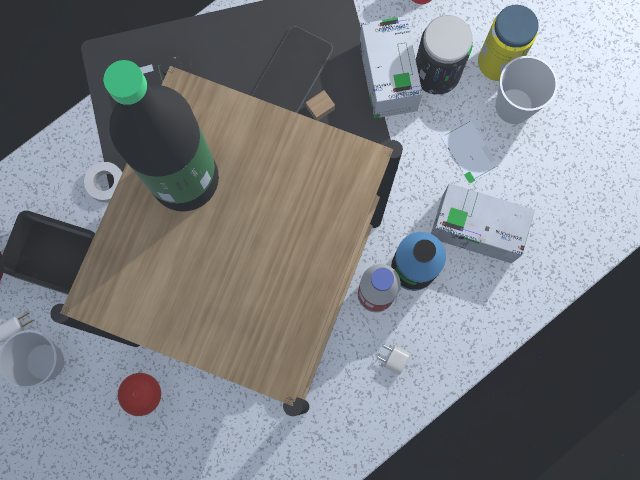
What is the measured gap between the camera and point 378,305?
1253mm

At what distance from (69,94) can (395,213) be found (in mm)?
1290

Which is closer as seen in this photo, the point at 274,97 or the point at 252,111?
the point at 252,111

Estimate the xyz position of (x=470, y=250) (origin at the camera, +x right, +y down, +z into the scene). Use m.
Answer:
(0.227, 0.016, 1.358)

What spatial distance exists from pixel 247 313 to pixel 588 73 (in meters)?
0.757

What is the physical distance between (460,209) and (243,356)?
47.8cm

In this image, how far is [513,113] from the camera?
1.333 meters

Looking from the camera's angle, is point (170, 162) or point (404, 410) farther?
point (404, 410)

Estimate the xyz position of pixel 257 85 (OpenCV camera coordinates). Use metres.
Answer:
(-0.098, -0.241, 1.403)

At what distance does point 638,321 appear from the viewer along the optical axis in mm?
2232

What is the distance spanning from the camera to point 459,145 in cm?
139.1

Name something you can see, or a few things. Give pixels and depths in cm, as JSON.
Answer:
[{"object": "card", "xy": [470, 152], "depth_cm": 138.8}]

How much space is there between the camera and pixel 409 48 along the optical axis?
52.64 inches

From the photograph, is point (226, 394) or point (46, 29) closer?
point (226, 394)

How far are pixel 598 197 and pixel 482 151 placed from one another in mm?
190

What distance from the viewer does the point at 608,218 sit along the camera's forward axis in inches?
53.89

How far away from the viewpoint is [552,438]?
218.1 cm

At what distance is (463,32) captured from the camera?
4.189 feet
